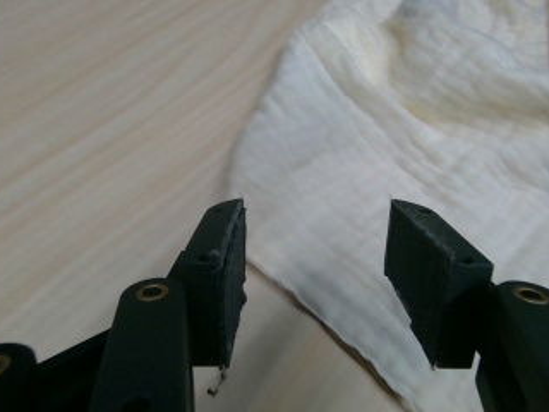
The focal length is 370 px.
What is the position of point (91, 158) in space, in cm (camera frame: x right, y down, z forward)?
(-8.7, -2.3, 18.0)

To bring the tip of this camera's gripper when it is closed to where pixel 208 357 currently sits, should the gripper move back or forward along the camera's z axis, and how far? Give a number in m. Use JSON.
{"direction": "back", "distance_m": 0.037}

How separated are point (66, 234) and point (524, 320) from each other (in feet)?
0.543

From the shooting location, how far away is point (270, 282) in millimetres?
151

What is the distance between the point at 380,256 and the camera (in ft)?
0.515

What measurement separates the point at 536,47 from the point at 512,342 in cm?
24.0

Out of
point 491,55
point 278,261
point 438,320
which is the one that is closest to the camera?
point 438,320

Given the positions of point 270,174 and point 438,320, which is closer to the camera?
point 438,320

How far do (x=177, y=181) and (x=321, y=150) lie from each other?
0.071m

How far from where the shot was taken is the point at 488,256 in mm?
157

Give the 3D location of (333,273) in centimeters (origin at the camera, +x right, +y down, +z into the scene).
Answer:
(2.5, 2.8, 15.3)

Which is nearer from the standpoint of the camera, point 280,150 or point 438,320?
point 438,320

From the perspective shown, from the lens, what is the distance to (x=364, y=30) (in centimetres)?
22.9

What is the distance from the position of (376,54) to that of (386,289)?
14.2cm

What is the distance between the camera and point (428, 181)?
176 millimetres

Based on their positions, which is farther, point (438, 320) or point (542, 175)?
point (542, 175)

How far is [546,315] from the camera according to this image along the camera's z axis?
0.060 meters

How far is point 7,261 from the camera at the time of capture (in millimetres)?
155

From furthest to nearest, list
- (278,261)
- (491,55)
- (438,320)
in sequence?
(491,55)
(278,261)
(438,320)

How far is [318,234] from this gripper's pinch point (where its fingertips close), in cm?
4.9

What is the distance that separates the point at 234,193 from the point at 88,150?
76mm

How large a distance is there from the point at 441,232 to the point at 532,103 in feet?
0.570

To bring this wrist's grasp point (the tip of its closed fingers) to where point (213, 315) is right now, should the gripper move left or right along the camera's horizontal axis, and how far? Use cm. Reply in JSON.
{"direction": "left", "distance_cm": 2.5}

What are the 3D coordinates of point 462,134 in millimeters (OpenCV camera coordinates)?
(98, -37, 190)

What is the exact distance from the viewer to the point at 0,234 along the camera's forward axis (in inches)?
6.35

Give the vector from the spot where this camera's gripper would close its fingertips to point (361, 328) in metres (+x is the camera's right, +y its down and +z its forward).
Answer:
(0.021, 0.040, 0.030)

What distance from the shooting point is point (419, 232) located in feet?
0.273
